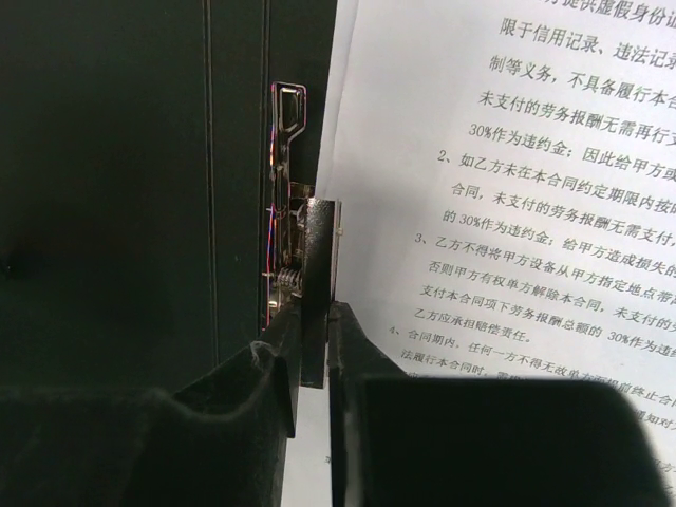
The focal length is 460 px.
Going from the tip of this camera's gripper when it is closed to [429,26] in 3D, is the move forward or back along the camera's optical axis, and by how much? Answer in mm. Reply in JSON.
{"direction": "back", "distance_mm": 24}

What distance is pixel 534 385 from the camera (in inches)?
1.33

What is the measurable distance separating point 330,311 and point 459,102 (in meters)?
0.070

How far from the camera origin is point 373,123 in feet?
0.452

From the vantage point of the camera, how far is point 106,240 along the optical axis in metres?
0.185

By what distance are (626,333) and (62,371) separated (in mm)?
244

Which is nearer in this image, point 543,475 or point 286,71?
point 543,475

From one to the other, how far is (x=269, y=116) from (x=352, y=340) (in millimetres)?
81

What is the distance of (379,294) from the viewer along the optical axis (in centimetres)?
15.9

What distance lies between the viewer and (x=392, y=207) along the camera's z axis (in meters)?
0.146

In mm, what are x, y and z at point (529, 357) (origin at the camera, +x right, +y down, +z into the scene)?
(65, 35, 155)

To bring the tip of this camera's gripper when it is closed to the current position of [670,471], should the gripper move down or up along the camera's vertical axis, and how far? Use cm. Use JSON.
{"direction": "down", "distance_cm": 5.8}

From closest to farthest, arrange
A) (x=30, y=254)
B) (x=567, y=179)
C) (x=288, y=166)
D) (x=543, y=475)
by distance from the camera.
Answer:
(x=543, y=475) → (x=567, y=179) → (x=288, y=166) → (x=30, y=254)

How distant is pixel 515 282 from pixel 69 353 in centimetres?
20.3

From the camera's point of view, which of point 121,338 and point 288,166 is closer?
point 288,166

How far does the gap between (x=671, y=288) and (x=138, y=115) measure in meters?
0.181

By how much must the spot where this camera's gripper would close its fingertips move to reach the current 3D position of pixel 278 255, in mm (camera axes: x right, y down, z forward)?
(-14, -19, 14)

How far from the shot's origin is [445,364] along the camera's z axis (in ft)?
0.536

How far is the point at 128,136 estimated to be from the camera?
164 millimetres

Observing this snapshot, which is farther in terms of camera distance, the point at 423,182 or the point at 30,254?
the point at 30,254

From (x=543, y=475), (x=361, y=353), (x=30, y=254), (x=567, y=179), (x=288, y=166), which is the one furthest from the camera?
(x=30, y=254)

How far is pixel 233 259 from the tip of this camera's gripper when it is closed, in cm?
4.3

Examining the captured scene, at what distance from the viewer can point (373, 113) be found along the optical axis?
13.7 centimetres

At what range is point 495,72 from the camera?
0.409 ft

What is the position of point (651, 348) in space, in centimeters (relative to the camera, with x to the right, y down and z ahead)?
(10.0, 3.0, 14.4)

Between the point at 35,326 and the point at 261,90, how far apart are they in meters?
0.164

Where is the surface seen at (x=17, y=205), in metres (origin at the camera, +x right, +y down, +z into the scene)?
(-0.135, -0.020, 0.191)
